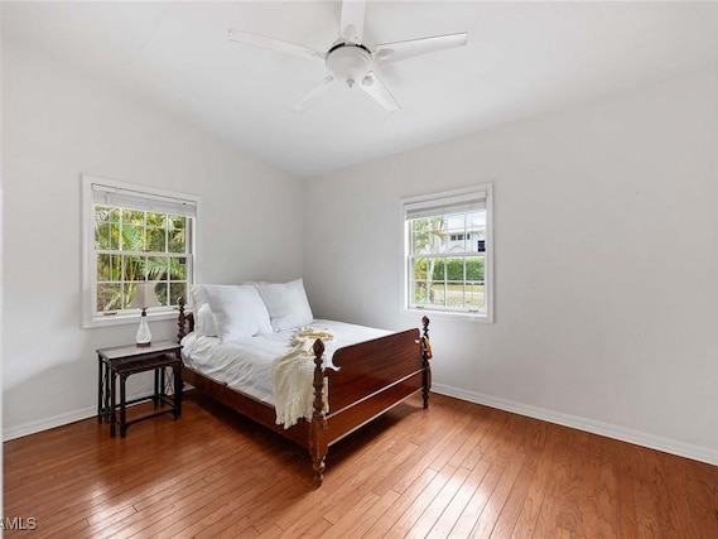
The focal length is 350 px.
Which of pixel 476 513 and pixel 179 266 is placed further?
pixel 179 266

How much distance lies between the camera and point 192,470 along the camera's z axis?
84.9 inches

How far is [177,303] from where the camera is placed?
345cm

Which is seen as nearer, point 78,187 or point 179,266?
point 78,187

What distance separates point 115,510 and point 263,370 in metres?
1.03

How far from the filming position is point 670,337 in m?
2.40

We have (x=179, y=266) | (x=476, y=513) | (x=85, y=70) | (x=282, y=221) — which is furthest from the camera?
(x=282, y=221)

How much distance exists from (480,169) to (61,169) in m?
3.53

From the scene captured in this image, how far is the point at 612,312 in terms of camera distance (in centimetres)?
259

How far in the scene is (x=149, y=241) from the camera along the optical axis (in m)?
3.30

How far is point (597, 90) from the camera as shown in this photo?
257 cm

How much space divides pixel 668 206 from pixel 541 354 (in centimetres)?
137

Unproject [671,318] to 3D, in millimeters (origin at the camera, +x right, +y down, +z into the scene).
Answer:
(2133, 336, 2394)

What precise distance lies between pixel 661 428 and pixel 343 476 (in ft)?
7.26

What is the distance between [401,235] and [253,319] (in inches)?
68.1

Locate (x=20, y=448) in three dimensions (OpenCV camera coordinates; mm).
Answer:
(-2346, 1241, 2350)

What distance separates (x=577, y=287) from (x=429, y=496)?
1904 mm

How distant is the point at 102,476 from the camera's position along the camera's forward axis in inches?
81.7

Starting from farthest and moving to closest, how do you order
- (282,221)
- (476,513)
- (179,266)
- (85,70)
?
(282,221), (179,266), (85,70), (476,513)

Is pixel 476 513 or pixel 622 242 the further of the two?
pixel 622 242

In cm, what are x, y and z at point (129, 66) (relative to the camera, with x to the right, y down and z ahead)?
(-183, -162, 271)

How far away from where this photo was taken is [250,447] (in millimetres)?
2419

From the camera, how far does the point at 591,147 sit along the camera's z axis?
2.68 m
